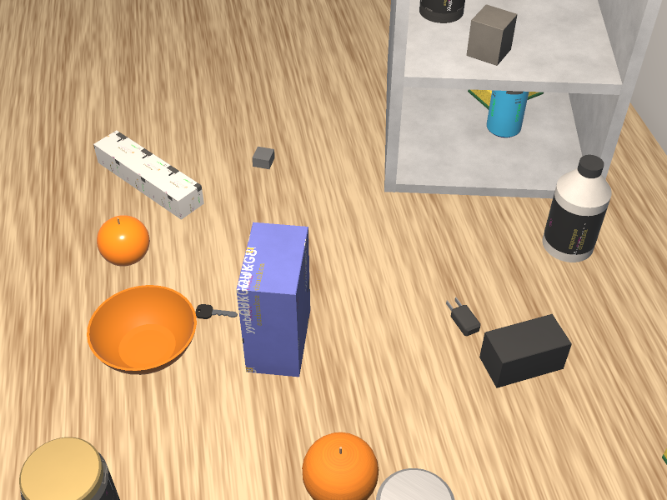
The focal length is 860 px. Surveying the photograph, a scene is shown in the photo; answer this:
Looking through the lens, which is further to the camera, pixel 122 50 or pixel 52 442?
pixel 122 50

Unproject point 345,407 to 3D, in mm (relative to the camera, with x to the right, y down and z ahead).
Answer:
(14, 182, 986)

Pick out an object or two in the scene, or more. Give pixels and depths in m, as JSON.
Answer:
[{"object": "box", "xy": [274, 298], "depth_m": 0.913}, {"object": "bottle", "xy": [577, 212], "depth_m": 1.079}, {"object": "bowl", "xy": [142, 329], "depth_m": 1.058}]

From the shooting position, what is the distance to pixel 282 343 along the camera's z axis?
97.0cm

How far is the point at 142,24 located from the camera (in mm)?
1538

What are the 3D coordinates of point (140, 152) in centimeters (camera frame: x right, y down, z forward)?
(-27.9, -14.1, 123.7)

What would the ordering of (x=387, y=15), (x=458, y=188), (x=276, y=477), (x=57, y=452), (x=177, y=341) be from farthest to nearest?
(x=387, y=15) > (x=458, y=188) > (x=177, y=341) > (x=276, y=477) > (x=57, y=452)

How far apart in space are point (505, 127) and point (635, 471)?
55.3 centimetres

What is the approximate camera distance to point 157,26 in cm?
153.4

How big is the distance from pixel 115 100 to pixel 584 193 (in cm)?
75.8

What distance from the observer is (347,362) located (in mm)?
1030

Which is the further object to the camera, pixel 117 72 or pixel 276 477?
pixel 117 72

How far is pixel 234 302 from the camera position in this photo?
109.3 centimetres

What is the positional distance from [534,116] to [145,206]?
611mm

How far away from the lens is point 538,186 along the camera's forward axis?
122.3cm

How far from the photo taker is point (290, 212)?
1207mm

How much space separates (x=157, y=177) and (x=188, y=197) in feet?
0.189

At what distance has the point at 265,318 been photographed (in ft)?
3.084
